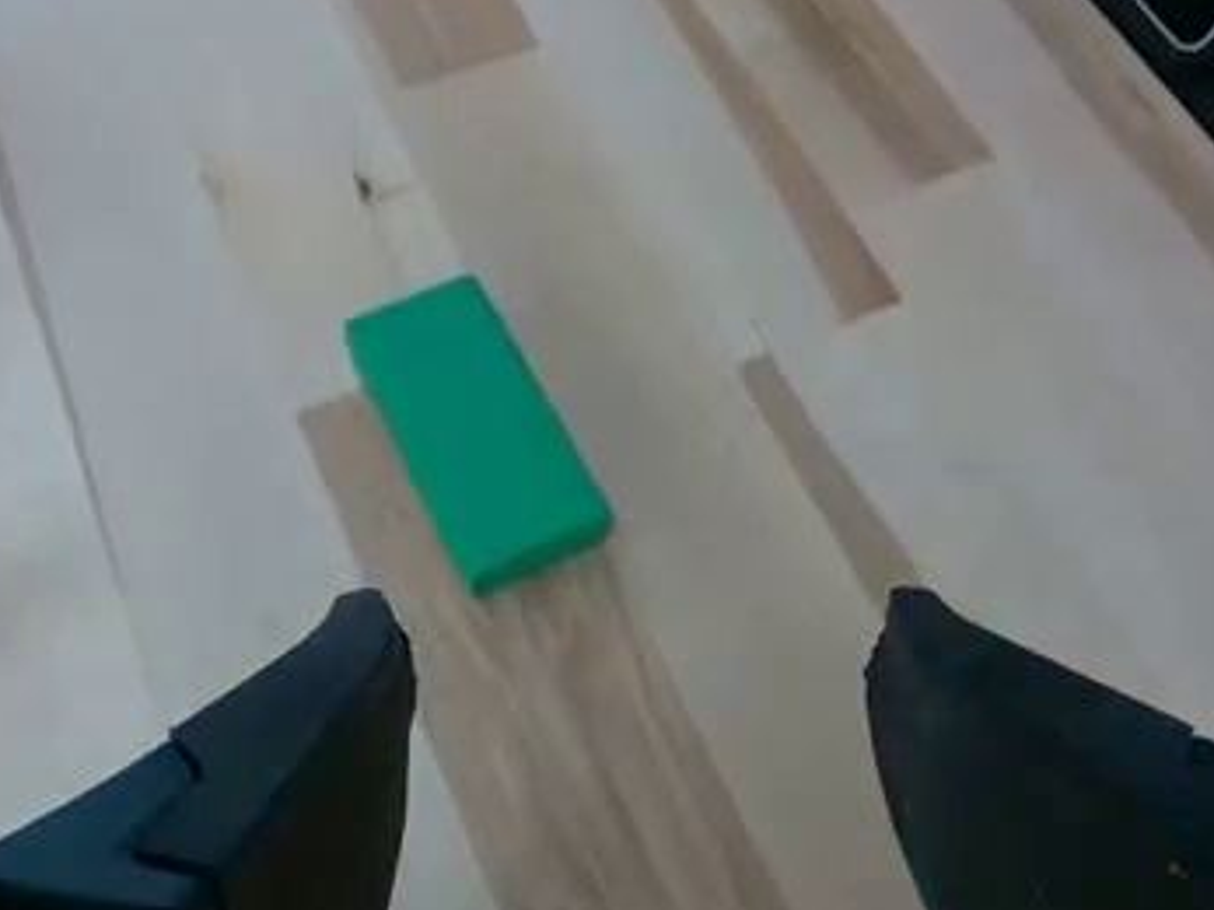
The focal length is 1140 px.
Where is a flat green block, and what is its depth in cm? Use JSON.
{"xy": [477, 435], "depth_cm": 21.9}
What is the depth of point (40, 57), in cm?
27.2
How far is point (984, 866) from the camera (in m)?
0.084
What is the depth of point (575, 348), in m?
0.244
